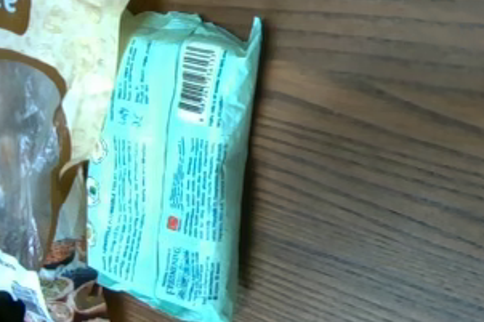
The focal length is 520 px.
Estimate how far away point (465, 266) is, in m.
0.19
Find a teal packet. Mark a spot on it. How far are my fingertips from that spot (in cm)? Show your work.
Where the fingertips would meet: at (297, 321), depth ≈ 9.5 cm
Teal packet: at (169, 156), depth ≈ 20.1 cm
Forward = object depth − fingertip depth = 20.1 − 9.5 = 10.6 cm
Right of the fingertips ≈ -5.0 cm
Down from the fingertips ≈ -2.5 cm
Distance = √(forward² + right² + down²) = √(10.6² + (-5.0)² + (-2.5)²) = 12.0 cm
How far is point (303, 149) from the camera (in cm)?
20.6
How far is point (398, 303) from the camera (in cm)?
20.3
